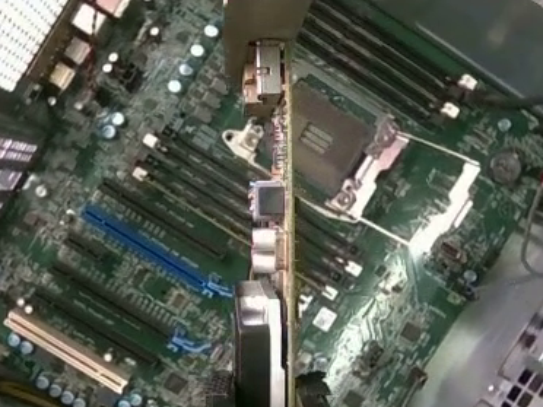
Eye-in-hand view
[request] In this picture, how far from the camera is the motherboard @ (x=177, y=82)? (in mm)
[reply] Depth: 354 millimeters.
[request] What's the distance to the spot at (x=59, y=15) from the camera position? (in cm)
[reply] The spot at (x=59, y=15) sits about 31.8 centimeters away.
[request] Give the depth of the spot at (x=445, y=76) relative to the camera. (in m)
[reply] Approximately 0.375 meters.
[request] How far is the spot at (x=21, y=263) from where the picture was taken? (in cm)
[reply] Around 35.6 centimeters.
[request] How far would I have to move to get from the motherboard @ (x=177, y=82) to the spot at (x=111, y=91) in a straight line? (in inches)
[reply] Around 1.7 inches, point to point.
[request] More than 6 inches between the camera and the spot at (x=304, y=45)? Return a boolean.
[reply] true
